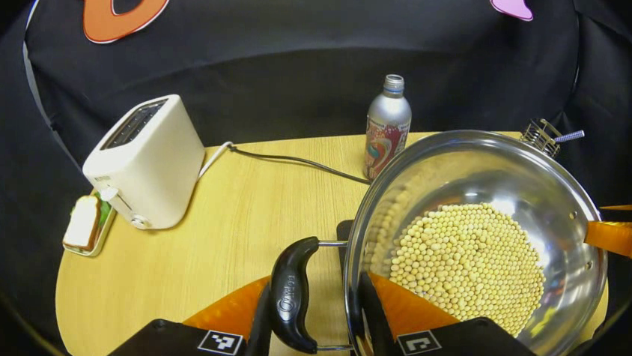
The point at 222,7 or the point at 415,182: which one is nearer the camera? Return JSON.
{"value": "point at 415,182"}
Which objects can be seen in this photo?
There is a white toaster, a metal bottle, a metal pot of round beige beans, a small tray with bread on it, a wire whisk-like item and orange gripper fingers.
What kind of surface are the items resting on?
They are on a light wood-grain tabletop with rounded corners, with black fabric behind it.
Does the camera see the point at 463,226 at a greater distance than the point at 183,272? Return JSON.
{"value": false}
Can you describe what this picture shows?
A gripper with orange fingers is by the black handle of a shiny metal pot holding round beige beans, with a toaster and a bottle nearby.
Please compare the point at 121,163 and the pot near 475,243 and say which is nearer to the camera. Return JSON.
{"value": "pot near 475,243"}
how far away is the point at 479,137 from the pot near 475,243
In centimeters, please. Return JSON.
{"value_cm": 11.1}
